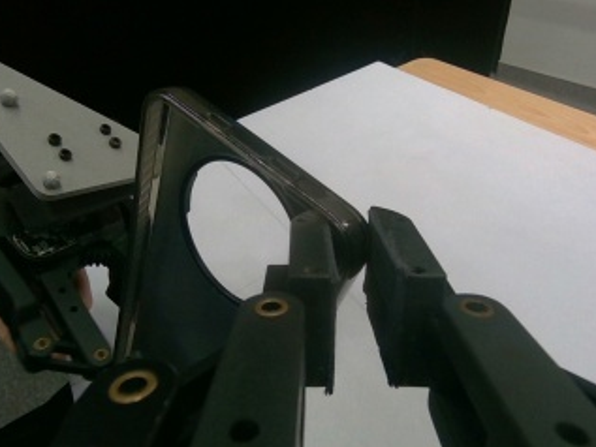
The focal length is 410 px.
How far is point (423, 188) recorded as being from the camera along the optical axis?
39.1 cm

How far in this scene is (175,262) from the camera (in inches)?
5.79

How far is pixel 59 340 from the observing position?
0.18 m

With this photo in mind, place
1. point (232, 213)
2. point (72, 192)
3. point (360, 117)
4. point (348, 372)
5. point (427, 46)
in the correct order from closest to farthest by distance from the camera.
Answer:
point (72, 192) → point (348, 372) → point (232, 213) → point (360, 117) → point (427, 46)

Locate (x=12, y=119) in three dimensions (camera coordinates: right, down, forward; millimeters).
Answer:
(-104, -38, 151)

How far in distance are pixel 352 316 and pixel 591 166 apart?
0.28m

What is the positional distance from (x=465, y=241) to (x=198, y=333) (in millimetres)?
253

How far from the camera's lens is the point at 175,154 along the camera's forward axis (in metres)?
0.13

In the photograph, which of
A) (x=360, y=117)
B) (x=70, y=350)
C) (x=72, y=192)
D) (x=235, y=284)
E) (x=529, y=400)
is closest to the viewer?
(x=529, y=400)

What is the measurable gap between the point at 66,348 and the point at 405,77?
52.2 centimetres

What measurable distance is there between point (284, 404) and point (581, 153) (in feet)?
1.51

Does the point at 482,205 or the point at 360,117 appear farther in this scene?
the point at 360,117

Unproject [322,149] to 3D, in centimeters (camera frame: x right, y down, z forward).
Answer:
(2.8, -8.4, 46.1)

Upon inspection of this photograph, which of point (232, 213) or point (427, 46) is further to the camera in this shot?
point (427, 46)

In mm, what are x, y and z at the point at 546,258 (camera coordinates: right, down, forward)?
(195, 27, 314)

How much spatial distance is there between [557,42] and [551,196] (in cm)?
158.9

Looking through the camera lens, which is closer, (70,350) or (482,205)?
(70,350)

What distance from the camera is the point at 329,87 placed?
1.852 feet

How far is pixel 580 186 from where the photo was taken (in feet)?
1.20

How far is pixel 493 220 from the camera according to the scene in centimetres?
34.9

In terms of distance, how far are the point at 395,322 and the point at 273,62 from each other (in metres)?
1.10

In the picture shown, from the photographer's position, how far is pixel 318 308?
0.08 metres

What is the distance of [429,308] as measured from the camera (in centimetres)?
7.5
